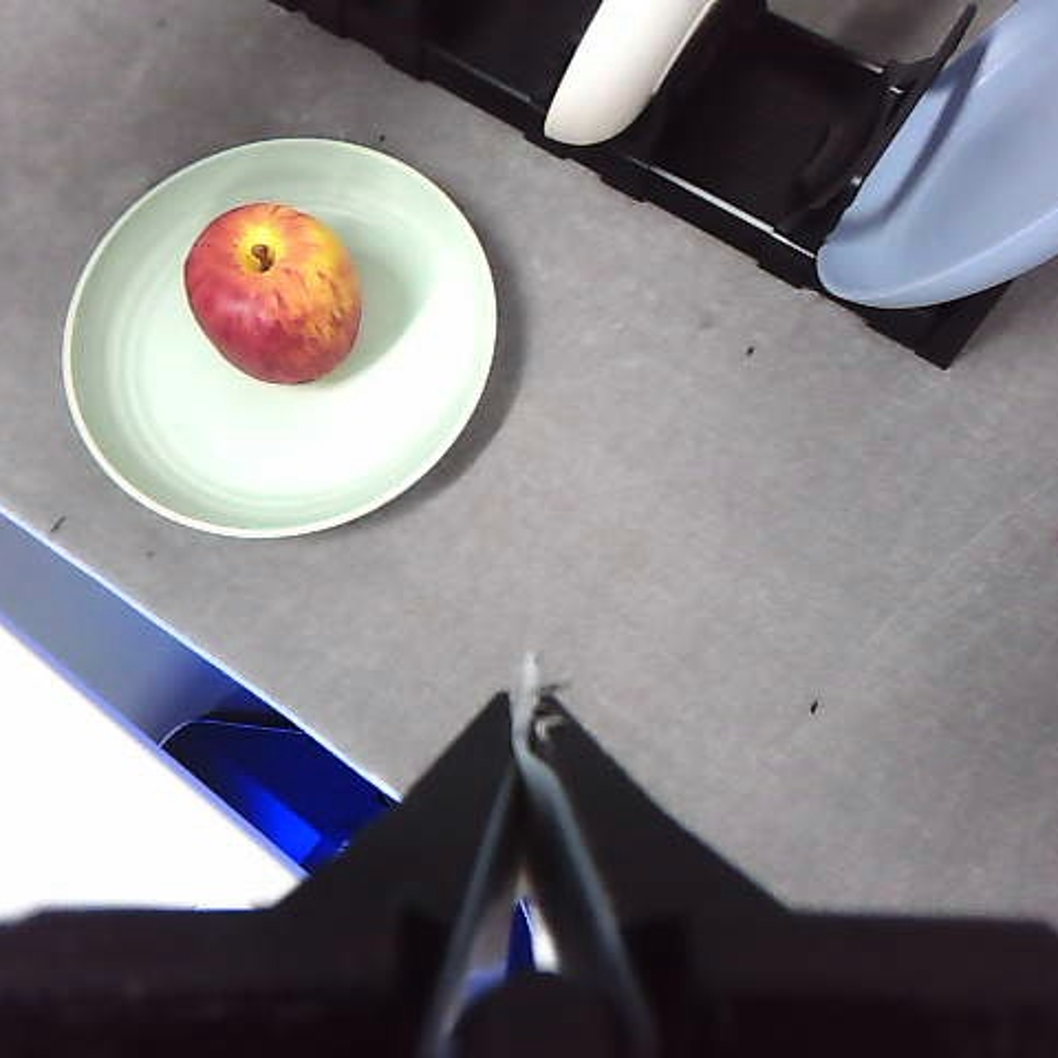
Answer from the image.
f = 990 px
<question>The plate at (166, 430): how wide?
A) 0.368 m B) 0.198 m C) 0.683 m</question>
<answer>B)</answer>
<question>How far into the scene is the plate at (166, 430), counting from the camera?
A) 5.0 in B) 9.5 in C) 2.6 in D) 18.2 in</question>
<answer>D)</answer>
